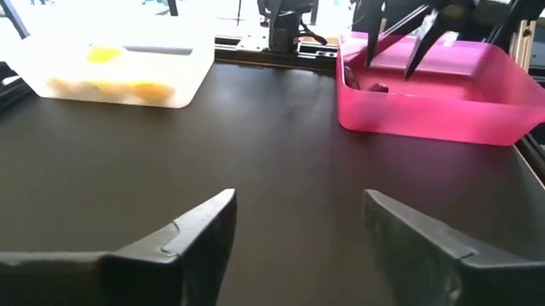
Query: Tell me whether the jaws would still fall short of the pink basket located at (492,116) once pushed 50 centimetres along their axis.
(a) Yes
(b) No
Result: (b)
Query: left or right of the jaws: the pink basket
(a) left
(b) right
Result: (b)
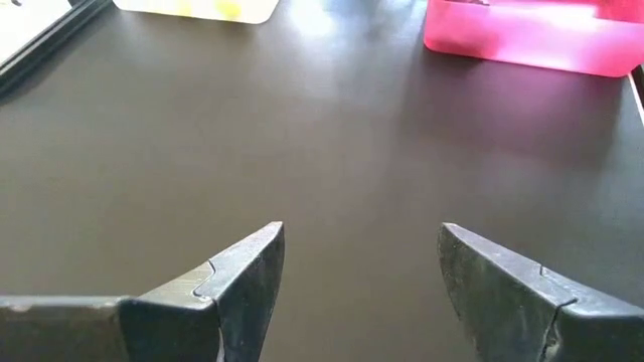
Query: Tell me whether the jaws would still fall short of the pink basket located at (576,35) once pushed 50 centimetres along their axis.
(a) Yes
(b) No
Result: (b)
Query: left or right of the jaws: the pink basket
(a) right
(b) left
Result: (a)
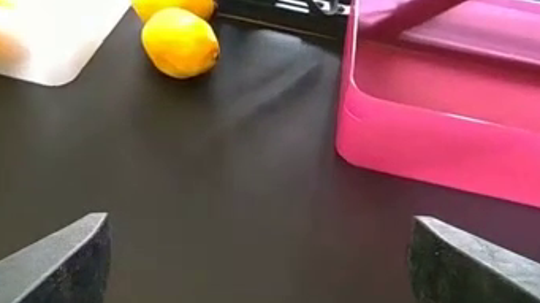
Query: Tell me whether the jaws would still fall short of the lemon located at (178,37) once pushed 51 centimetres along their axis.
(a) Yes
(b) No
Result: (b)
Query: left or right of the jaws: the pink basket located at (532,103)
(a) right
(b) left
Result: (a)
